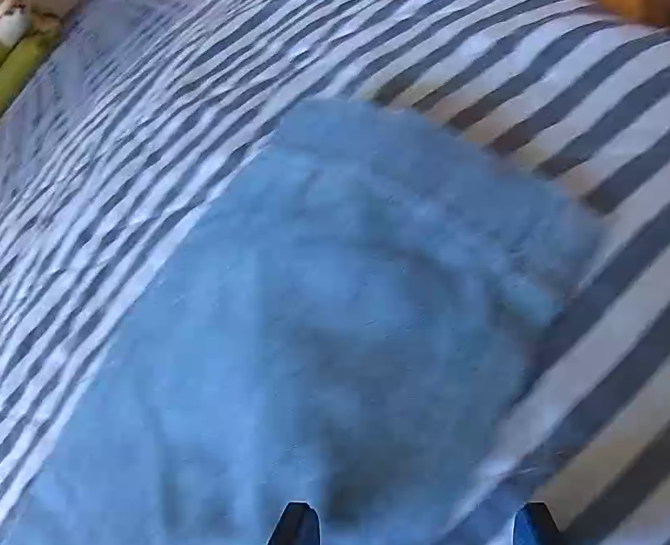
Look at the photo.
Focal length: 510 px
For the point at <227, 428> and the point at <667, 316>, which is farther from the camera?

the point at <227, 428>

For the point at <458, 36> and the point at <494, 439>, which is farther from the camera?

the point at <458, 36>

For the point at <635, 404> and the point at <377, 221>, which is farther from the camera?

the point at <377, 221>

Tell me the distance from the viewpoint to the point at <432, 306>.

roughly 0.130 m

